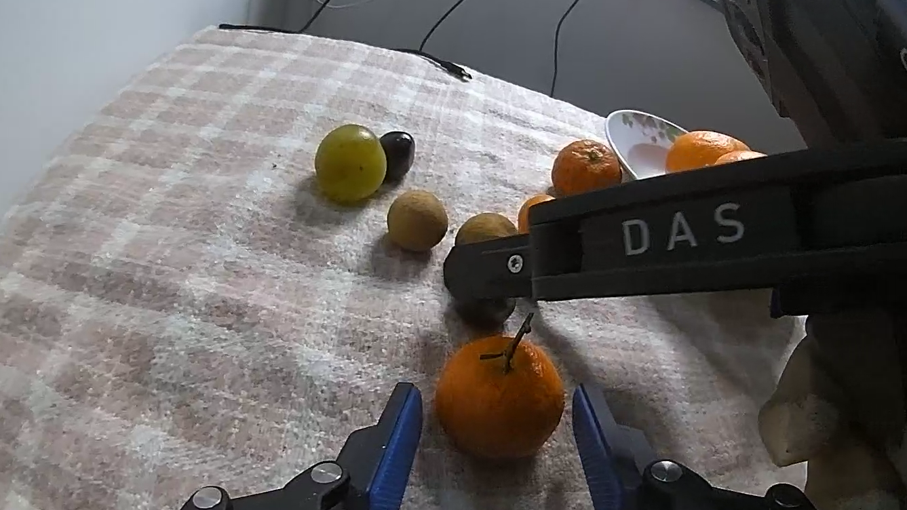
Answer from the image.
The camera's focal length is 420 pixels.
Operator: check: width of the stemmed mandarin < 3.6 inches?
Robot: Yes.
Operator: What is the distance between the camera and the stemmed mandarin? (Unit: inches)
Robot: 4.3
